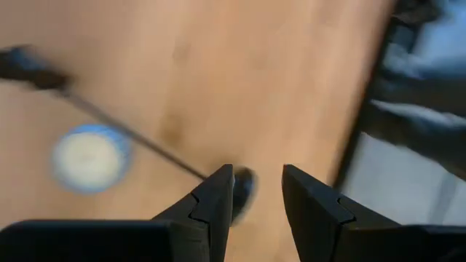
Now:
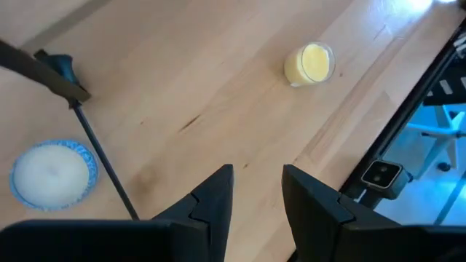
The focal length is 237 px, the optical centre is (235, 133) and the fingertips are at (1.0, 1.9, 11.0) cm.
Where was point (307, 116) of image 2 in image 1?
out of view
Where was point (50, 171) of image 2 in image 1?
[84, 159]
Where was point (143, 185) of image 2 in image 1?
[173, 133]
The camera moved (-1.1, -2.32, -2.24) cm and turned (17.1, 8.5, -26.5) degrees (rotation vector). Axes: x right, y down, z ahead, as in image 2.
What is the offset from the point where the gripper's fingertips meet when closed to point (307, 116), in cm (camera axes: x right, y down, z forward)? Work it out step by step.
Match in image 1: out of view, so can't triangulate
Estimated depth ≈ 33.2 cm
Right of the camera = (x - centre x) × depth / focal length = (307 - 235) × 33.2 / 237 = 10.1 cm
Down from the camera = (y - centre y) × depth / focal length = (116 - 133) × 33.2 / 237 = -2.4 cm
Offset = (right, down, depth) - fingertips = (10.1, -2.4, 33.2) - (1.0, 1.9, 11.0) = (9.1, -4.3, 22.2) cm
Between the fingers? no
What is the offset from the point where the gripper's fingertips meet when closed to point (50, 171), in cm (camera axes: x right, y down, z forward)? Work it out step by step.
Match in image 1: (84, 159)
Lens distortion: small
Without the rotation = (84, 159) rotated by (-17.1, -8.5, 26.5) degrees = (11, 147)
Parallax in x = 11 - 50 = -39 px
Pixels from centre = 11 - 235 = -224 px
Depth = (focal length × move right - pixels from centre × move ahead) / parallax = (237 × (-1.1) - (-224) × (-2.24)) / (-39) = (-260.7 - 501.76) / (-39) = -762.46 / (-39) = 19.6 cm
Right of the camera ≈ -15.5 cm
Down from the camera ≈ 3.2 cm
Offset = (right, down, depth) - fingertips = (-15.5, 3.2, 19.6) - (1.0, 1.9, 11.0) = (-16.5, 1.3, 8.6) cm
Between the fingers? no
